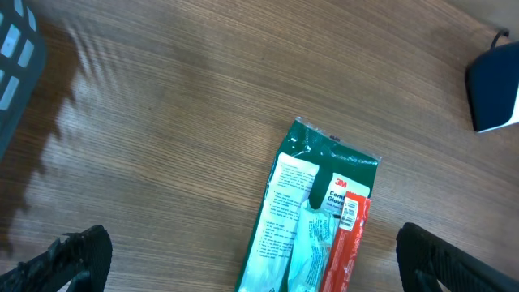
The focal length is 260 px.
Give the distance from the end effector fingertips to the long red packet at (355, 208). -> approximately 0.258 m
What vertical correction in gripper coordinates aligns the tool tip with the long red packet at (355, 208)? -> 0.136 m down
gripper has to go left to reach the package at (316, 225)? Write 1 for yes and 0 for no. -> 0
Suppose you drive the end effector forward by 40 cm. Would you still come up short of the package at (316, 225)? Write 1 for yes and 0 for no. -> 0
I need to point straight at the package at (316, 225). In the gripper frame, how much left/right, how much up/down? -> 0.063 m right, 0.136 m down
